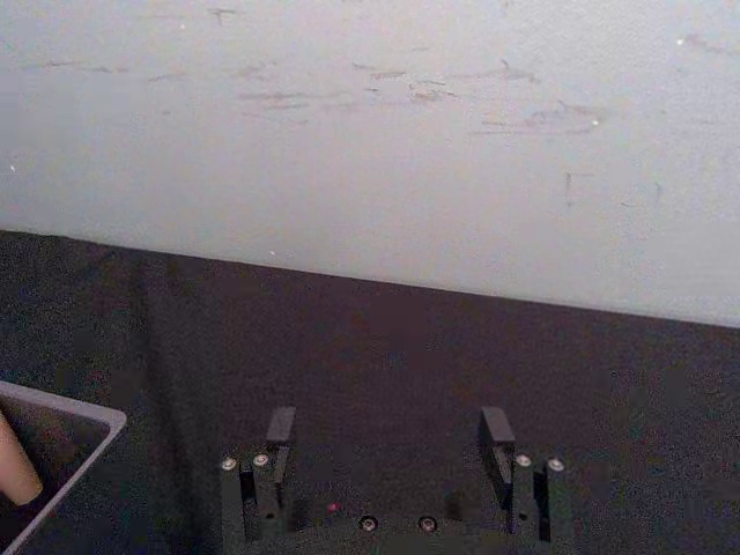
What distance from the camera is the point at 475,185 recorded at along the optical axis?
1.199 ft

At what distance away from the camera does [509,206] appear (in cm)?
36.8

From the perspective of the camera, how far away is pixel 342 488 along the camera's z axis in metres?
0.254

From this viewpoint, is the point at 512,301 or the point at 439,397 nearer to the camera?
the point at 439,397

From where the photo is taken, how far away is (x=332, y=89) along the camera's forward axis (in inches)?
13.87

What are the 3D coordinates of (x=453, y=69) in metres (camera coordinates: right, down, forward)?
(0.062, -0.149, 0.324)

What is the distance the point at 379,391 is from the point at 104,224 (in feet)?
1.201

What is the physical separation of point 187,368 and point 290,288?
0.118 metres

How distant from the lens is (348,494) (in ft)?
0.826

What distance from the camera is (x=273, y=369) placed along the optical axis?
0.331 m

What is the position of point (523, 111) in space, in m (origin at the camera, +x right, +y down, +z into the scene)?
(0.113, -0.120, 0.328)

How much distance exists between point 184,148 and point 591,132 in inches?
13.37

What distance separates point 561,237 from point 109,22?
0.408 meters

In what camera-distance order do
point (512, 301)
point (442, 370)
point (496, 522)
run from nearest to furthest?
point (496, 522) → point (442, 370) → point (512, 301)

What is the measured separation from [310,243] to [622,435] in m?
0.293

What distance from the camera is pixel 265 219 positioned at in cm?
43.2

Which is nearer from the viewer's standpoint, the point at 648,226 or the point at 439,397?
the point at 439,397

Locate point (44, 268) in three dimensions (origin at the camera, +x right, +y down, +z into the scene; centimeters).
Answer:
(-31.9, -0.9, 44.7)

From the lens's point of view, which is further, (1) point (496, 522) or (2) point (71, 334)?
(2) point (71, 334)

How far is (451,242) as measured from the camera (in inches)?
15.65

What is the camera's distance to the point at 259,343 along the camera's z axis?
35.4cm

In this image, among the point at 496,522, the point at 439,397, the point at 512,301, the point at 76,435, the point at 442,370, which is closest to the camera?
the point at 76,435

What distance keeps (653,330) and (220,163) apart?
39.6cm
